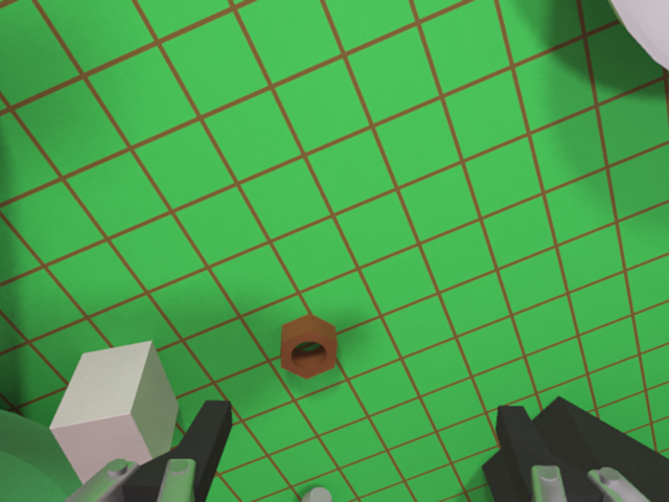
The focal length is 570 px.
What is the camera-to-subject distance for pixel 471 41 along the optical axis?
21.8 cm

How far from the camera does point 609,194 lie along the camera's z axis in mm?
256

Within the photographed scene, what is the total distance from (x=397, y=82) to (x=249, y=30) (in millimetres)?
59

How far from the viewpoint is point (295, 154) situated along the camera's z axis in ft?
0.769

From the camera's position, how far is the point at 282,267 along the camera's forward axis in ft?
0.853

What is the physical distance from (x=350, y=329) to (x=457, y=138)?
10.6cm

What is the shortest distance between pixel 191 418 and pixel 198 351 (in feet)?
0.145

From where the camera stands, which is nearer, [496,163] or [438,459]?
[496,163]

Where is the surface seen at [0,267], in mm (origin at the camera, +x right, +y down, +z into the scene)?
(-140, 7, 248)

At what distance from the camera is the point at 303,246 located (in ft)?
0.839

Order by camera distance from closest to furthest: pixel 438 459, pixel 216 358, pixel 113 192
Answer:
pixel 113 192, pixel 216 358, pixel 438 459

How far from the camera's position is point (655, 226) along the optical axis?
0.875 ft

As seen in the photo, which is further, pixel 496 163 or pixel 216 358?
pixel 216 358

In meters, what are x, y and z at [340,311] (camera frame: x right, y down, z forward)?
(0.003, 0.029, 0.275)

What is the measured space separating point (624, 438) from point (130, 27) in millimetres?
332

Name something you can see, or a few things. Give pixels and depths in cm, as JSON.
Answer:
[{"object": "nut", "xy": [307, 358], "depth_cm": 28.0}, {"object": "block", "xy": [116, 409], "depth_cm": 23.7}]

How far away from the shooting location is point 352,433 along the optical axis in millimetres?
317

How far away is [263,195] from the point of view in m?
0.242
